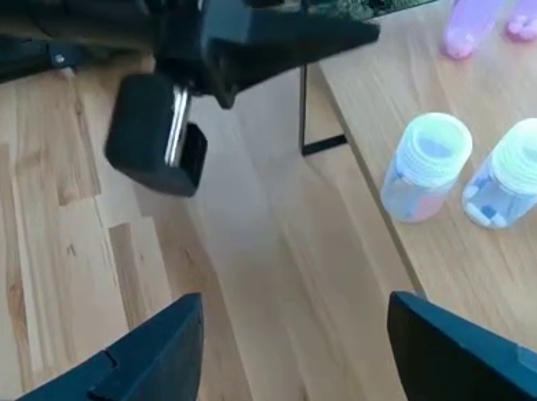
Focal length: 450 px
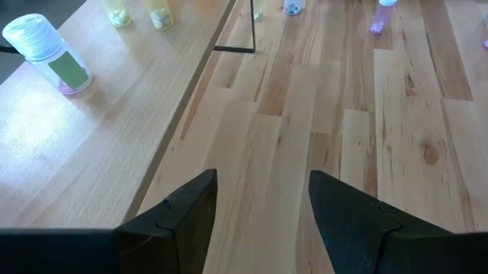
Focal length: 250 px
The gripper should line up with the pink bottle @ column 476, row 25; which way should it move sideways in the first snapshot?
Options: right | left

right

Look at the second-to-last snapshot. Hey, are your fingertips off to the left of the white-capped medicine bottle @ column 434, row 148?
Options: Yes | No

Yes

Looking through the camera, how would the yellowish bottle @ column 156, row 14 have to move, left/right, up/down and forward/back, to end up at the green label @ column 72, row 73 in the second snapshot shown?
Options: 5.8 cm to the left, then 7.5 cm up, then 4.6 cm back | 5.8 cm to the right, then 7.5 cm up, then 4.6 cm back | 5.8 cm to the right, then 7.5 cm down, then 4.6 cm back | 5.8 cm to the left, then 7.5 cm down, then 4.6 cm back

5.8 cm to the left, then 7.5 cm down, then 4.6 cm back

